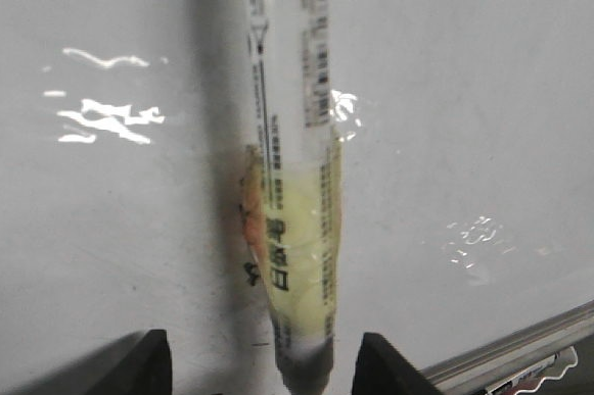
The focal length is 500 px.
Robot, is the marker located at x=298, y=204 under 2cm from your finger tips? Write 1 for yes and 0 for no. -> 0
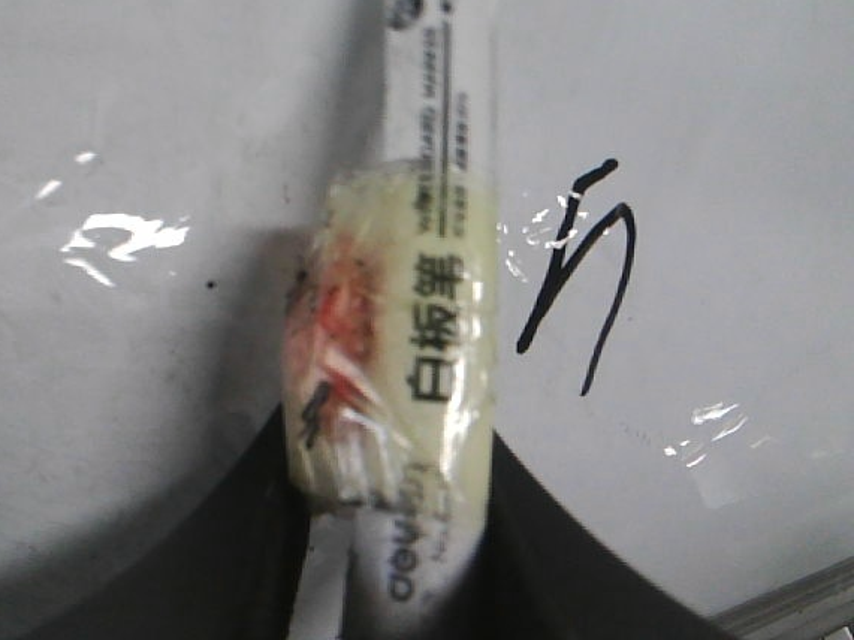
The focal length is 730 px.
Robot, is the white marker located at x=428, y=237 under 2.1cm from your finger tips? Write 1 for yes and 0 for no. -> 0
